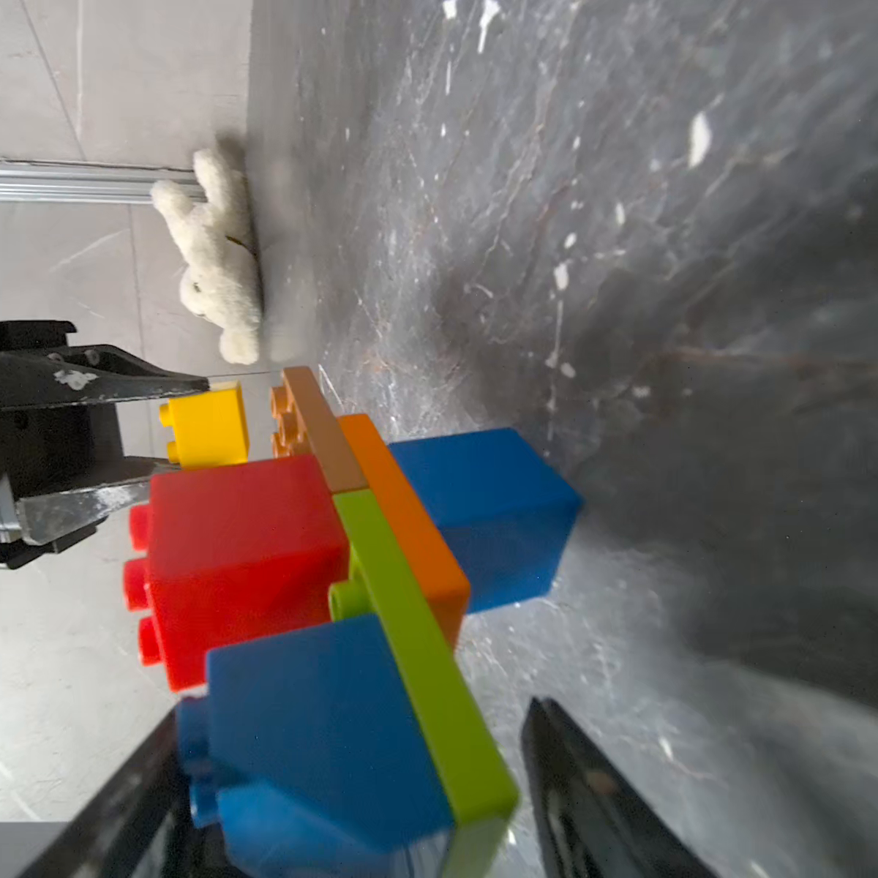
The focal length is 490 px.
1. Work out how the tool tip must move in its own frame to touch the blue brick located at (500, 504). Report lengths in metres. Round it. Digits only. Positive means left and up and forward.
-0.03, +0.02, +0.03
